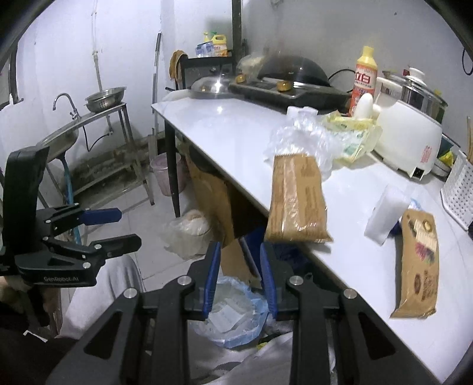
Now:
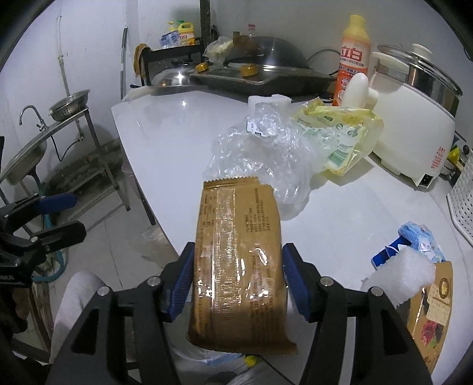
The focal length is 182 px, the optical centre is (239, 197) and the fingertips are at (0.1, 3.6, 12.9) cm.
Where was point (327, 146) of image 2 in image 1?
[344, 143]
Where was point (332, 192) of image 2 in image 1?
[346, 173]
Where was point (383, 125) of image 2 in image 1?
[382, 130]
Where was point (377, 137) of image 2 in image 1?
[377, 139]
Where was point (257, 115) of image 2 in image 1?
[300, 117]
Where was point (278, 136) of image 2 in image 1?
[313, 131]
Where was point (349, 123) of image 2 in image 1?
[358, 129]
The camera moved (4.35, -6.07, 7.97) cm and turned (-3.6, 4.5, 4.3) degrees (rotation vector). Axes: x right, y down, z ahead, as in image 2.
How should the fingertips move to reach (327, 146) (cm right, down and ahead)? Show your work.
Same point in image 1: (344, 143)
Lens distortion: too large to triangulate
Depth ≈ 19.9 cm
Right of the camera ≈ 11.0 cm
Down from the camera ≈ -6.4 cm
Offset = (right, down, depth) - fingertips = (11.0, -6.4, 19.9) - (0.1, 3.6, 12.9) = (10.9, -10.0, 7.0) cm
Between the fingers? no
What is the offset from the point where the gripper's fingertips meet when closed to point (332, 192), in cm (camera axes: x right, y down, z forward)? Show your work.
Same point in image 1: (346, 173)
Lens distortion: too large to triangulate
Depth ≈ 17.5 cm
Right of the camera ≈ 9.9 cm
Down from the camera ≈ -0.6 cm
Offset = (right, down, depth) - fingertips = (9.9, -0.6, 17.5) - (0.1, 3.6, 12.9) = (9.8, -4.2, 4.6) cm
Between the fingers? no
